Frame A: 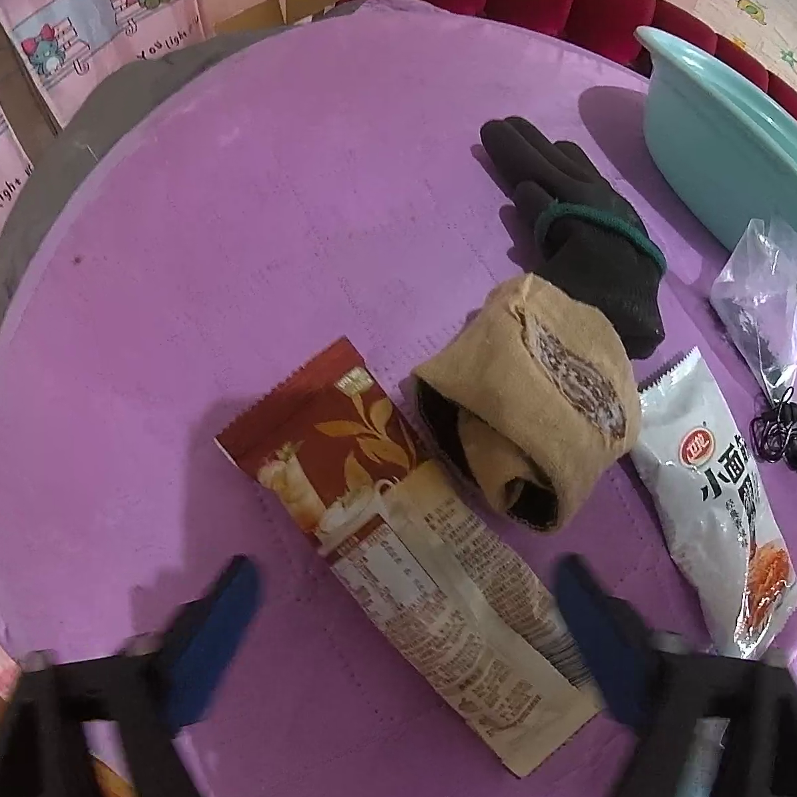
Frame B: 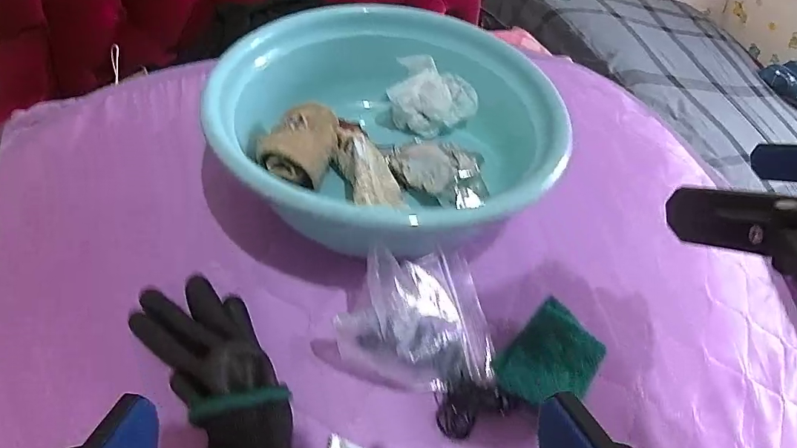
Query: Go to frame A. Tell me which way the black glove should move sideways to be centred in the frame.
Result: Left
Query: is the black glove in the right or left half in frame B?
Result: Left
